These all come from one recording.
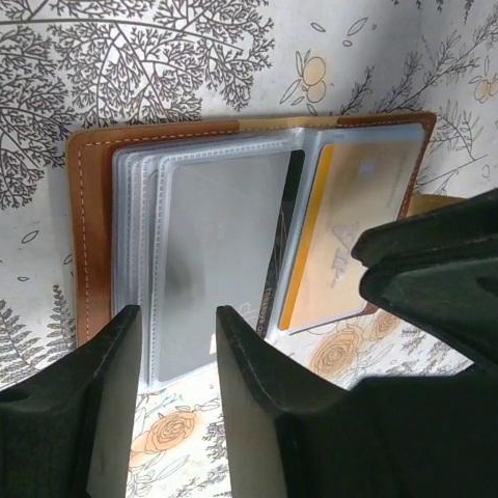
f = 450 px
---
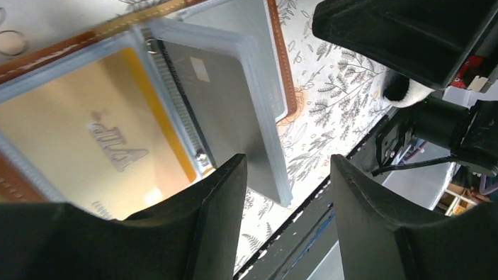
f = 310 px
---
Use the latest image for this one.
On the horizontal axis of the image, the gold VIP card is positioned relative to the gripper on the left.
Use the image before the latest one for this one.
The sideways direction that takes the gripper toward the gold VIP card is right.
